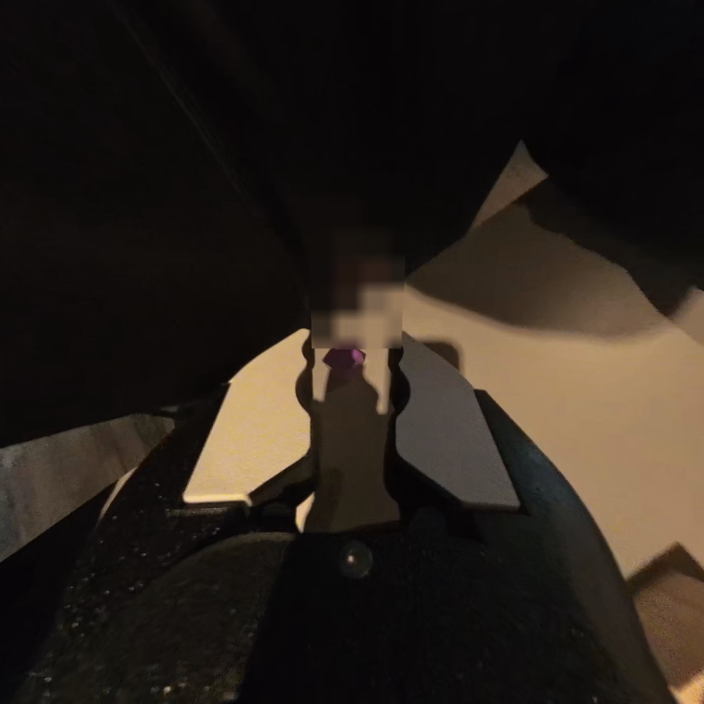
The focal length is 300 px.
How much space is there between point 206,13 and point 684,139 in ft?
0.786

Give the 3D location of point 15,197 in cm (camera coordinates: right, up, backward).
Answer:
(-9.1, 4.2, -8.0)

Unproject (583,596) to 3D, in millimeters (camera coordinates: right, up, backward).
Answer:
(37, -39, -48)

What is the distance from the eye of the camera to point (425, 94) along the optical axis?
0.128 meters

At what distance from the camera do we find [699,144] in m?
0.161

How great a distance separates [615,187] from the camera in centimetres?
20.1

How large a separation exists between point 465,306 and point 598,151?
0.129 metres

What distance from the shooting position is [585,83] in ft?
0.590

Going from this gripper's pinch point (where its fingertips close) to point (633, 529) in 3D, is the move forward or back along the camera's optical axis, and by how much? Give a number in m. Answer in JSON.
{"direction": "forward", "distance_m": 0.023}

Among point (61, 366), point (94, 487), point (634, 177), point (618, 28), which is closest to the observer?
point (61, 366)

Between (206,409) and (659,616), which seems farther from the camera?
(659,616)

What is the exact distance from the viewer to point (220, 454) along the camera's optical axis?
6.9 cm

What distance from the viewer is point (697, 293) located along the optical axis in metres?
0.203

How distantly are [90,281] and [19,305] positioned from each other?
0.021m

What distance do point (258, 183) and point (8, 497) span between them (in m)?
2.079

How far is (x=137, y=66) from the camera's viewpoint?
2.95 inches

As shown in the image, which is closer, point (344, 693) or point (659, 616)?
point (344, 693)

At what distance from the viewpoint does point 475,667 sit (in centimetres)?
3.8

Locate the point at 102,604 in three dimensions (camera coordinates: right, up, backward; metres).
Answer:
(-0.039, -0.040, -0.046)

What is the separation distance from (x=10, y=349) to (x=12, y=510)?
1.970 m

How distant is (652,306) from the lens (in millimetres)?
205

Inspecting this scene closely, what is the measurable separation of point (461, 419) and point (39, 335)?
149 mm

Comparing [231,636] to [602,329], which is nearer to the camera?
[231,636]

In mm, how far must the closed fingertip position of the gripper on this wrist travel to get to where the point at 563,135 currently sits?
215

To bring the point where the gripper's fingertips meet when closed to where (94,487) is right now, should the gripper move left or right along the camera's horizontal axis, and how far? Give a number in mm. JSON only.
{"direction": "left", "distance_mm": 1124}

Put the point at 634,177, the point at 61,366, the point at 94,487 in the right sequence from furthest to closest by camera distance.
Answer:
the point at 94,487 → the point at 634,177 → the point at 61,366

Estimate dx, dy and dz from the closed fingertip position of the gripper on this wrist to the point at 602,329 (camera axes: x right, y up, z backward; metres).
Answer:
(0.173, 0.005, -0.061)
